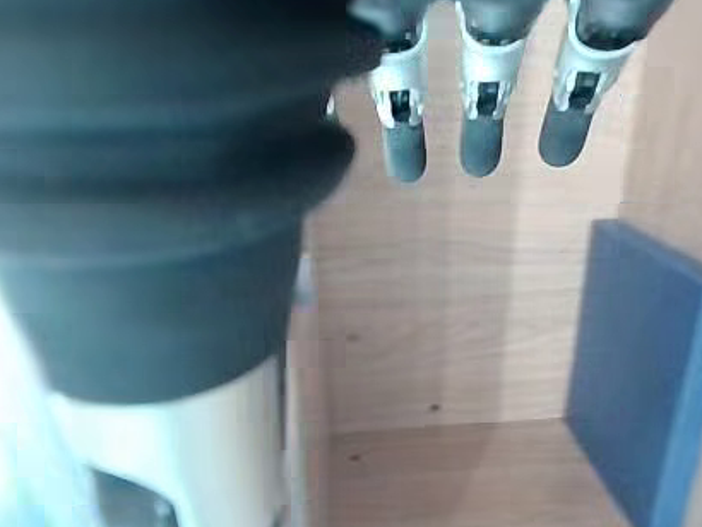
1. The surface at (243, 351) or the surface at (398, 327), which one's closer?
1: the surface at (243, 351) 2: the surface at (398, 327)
1
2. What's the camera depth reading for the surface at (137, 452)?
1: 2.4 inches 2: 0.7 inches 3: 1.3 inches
1
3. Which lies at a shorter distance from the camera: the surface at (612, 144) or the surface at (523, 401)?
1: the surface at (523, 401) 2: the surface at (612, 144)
2
